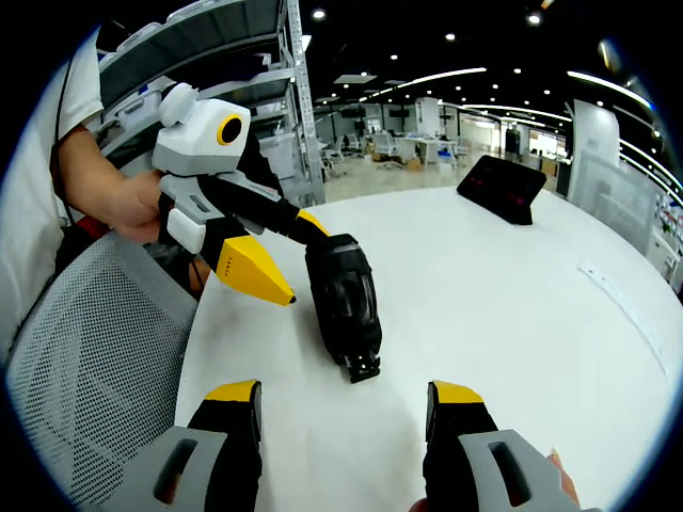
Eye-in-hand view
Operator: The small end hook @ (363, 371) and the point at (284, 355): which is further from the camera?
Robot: point at (284, 355)
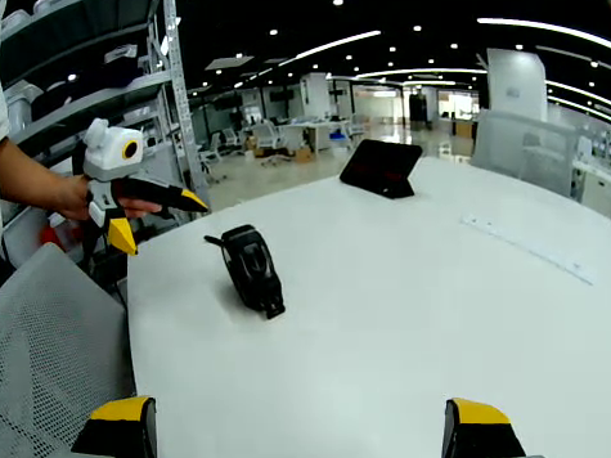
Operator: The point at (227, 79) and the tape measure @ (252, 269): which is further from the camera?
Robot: point at (227, 79)
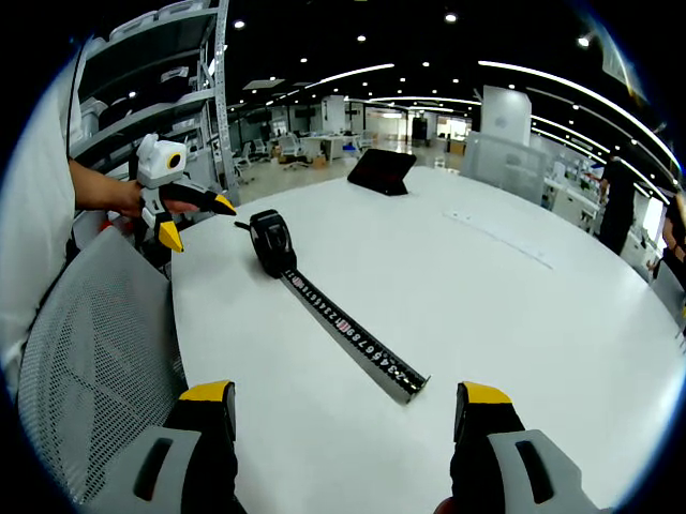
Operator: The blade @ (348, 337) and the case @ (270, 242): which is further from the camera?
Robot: case
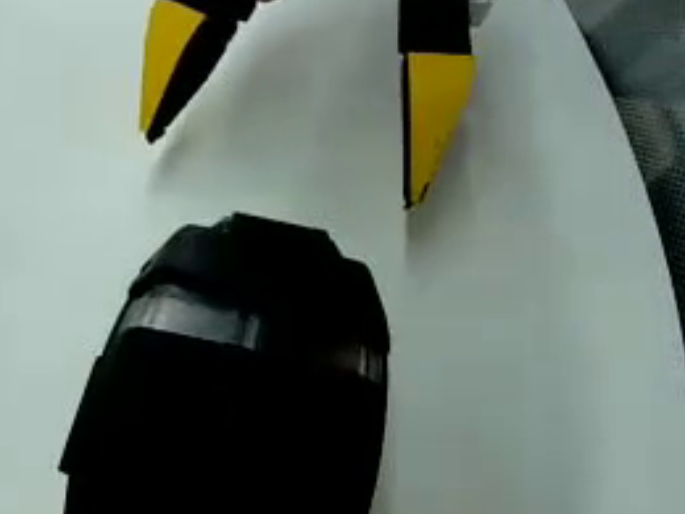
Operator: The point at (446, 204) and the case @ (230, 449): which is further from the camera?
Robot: point at (446, 204)
